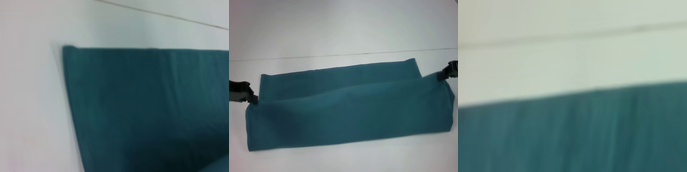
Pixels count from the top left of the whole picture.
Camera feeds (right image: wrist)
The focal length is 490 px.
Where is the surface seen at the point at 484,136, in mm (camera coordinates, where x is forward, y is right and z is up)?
(456, -79, -46)

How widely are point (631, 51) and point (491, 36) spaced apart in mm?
166

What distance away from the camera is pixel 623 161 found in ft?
1.217

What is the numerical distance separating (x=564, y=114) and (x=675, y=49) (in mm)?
108

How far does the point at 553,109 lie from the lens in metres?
0.432

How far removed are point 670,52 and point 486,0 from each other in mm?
239

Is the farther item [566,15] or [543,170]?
[566,15]

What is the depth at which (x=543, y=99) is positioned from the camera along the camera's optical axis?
44.4cm

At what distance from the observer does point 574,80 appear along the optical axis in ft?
1.434

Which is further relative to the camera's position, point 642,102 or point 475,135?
point 475,135

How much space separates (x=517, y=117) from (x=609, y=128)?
96mm

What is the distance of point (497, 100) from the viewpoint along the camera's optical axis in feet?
1.545

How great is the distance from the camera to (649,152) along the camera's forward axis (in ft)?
1.192

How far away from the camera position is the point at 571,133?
1.343ft

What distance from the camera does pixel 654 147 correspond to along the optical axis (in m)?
0.363

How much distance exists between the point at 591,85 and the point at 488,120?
10.5cm

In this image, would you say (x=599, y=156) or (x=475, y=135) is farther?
(x=475, y=135)

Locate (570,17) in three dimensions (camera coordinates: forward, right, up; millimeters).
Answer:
(479, -2, 65)

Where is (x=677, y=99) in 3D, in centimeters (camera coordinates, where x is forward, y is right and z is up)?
(37.4, 8.1, -1.0)

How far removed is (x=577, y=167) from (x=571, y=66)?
0.328ft

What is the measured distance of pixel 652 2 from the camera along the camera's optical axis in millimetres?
437
